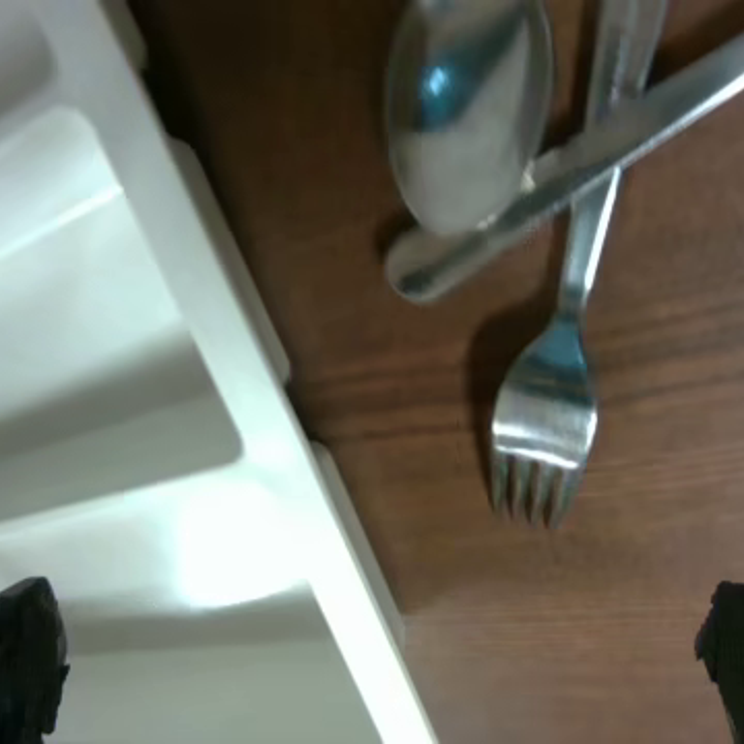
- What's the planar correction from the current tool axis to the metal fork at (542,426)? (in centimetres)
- Move 4 cm to the right and 2 cm down.
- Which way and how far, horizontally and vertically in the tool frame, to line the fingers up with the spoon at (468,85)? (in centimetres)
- The alignment correction needed for the spoon at (468,85) in gripper coordinates is 2 cm to the right and 7 cm up.
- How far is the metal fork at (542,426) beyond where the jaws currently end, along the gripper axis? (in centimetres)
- About 9 cm along the axis.
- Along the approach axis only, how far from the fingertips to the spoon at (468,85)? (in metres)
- Looks like 0.09 m.
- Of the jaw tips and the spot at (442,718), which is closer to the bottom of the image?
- The spot at (442,718) is nearer the bottom of the image than the jaw tips.
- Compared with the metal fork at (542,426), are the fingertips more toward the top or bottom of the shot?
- The fingertips are nearer the bottom of the shot than the metal fork at (542,426).
